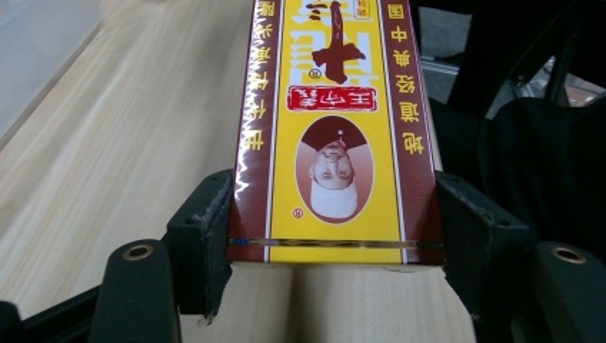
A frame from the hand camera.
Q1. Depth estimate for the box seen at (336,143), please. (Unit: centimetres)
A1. 8.4 centimetres

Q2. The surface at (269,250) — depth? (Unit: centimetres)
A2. 7.5 centimetres

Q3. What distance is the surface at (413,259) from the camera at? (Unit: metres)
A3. 0.075 metres

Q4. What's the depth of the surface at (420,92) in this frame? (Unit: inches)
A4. 3.6 inches

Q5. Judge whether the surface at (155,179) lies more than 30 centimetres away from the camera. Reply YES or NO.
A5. NO

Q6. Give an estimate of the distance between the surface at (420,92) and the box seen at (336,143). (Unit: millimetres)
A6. 31 millimetres

